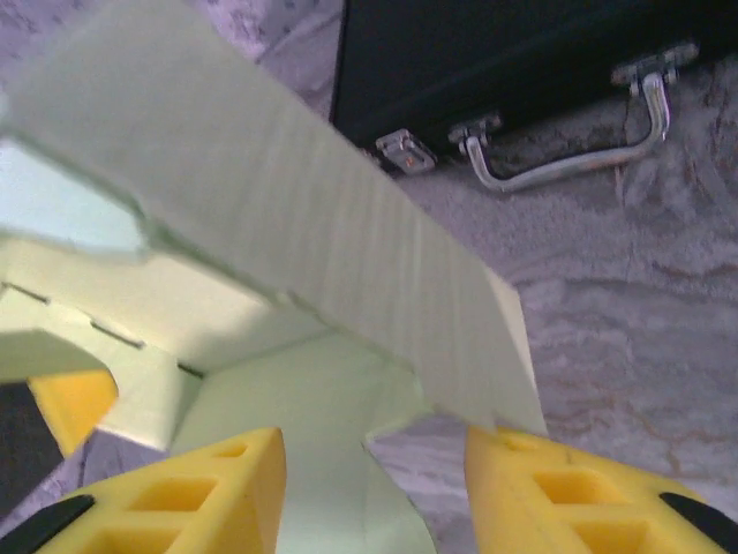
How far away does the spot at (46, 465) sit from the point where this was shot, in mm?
Roughly 174 mm.
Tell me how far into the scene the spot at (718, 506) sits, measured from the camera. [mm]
The depth is 179 mm.
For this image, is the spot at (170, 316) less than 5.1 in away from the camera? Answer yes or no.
No
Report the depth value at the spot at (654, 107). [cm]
Roughly 21.3 cm.
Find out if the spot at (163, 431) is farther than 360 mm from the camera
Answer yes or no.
No
